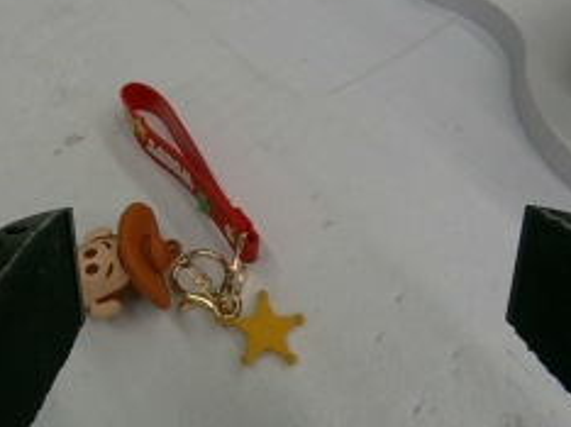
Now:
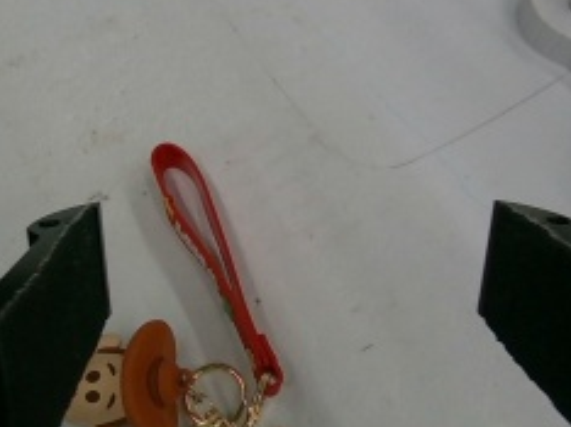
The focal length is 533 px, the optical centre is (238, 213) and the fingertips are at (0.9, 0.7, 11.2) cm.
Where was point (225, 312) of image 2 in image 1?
[200, 210]
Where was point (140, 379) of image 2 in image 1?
[134, 245]
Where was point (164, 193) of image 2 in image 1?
[136, 120]
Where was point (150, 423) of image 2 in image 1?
[149, 281]
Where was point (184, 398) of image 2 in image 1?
[172, 277]
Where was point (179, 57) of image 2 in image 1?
[133, 29]
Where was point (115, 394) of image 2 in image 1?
[113, 262]
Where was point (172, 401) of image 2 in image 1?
[163, 271]
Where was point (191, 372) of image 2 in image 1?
[178, 244]
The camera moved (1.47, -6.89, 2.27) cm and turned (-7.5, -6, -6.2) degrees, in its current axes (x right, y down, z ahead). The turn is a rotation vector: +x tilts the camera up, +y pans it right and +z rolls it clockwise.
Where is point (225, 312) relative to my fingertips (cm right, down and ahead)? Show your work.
In image 1: (200, 210)
Lens distortion: small
Corrected for the turn = (200, 210) rotated by (7.5, 6, 6.2) degrees = (260, 139)
Parallax in y = 139 - 312 = -173 px
Pixels from centre = 139 - 213 = -74 px
Depth = (focal length · move down - pixels from centre · move ahead) / parallax = (533 · (-6.89) - (-74) · 2.27) / (-173) = (-3672.37 - (-167.98)) / (-173) = -3504.39 / (-173) = 20.3 cm
Right of the camera = (x - centre x) · depth / focal length = (225 - 238) · 20.3 / 533 = -0.5 cm
Down from the camera = (y - centre y) · depth / focal length = (312 - 213) · 20.3 / 533 = 3.8 cm
Offset = (right, down, depth) - fingertips = (-0.5, 3.8, 20.3) - (0.9, 0.7, 11.2) = (-1.4, 3.1, 9.1) cm
If I closed now, would that point be between the fingertips? no
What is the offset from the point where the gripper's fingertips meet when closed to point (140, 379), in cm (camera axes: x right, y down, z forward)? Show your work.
In image 1: (134, 245)
Lens distortion: small
Corrected for the turn = (134, 245) rotated by (7.5, 6, 6.2) degrees = (192, 167)
Parallax in y = 167 - 379 = -212 px
Pixels from centre = 167 - 213 = -46 px
Depth = (focal length · move down - pixels from centre · move ahead) / parallax = (533 · (-6.89) - (-46) · 2.27) / (-212) = (-3672.37 - (-104.42)) / (-212) = -3567.95 / (-212) = 16.8 cm
Right of the camera = (x - centre x) · depth / focal length = (140 - 238) · 16.8 / 533 = -3.1 cm
Down from the camera = (y - centre y) · depth / focal length = (379 - 213) · 16.8 / 533 = 5.2 cm
Offset = (right, down, depth) - fingertips = (-3.1, 5.2, 16.8) - (0.9, 0.7, 11.2) = (-4.0, 4.5, 5.6) cm
If I closed now, would that point be between the fingertips? no
